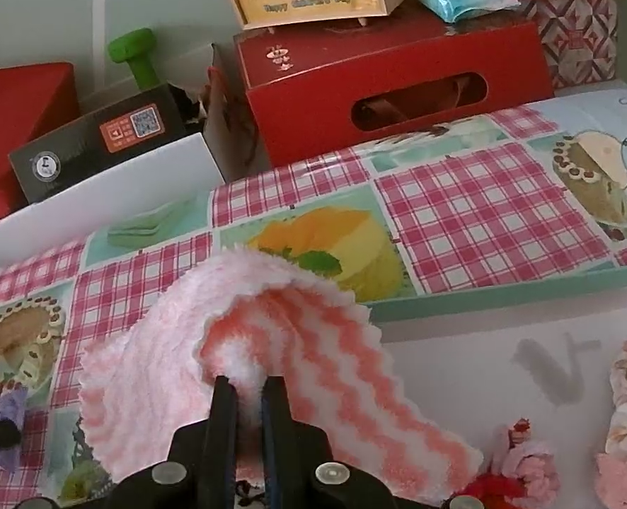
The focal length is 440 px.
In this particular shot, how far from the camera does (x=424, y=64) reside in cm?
39.4

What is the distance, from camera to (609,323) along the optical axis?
187mm

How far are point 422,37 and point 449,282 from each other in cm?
28.6

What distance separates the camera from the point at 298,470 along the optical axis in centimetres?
7.8

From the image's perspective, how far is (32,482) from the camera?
19.8 centimetres

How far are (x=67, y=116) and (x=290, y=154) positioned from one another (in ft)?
1.115

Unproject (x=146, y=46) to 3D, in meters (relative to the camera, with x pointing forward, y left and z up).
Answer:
(0.526, 0.222, 0.296)

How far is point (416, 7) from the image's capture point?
1.520 feet

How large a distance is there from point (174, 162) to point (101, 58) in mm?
349

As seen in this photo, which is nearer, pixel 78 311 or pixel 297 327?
pixel 297 327

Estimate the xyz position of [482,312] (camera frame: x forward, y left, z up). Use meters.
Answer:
(0.199, -0.082, -0.027)

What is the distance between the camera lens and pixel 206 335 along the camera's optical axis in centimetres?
11.3

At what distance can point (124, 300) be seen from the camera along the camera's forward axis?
29.0cm

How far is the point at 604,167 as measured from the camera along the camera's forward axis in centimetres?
26.4

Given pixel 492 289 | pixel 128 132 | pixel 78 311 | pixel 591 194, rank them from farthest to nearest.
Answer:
pixel 128 132
pixel 78 311
pixel 591 194
pixel 492 289

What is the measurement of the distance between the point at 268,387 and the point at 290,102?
0.341 m

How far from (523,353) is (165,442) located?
0.548 feet

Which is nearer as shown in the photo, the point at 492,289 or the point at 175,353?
the point at 175,353

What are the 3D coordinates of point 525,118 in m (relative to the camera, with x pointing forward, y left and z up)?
(0.326, -0.183, 0.114)

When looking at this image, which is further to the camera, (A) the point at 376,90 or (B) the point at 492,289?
(A) the point at 376,90

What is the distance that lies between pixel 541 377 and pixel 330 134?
0.301 meters

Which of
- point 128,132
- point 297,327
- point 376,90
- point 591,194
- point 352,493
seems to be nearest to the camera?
point 352,493

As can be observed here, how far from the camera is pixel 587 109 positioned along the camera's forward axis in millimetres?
316
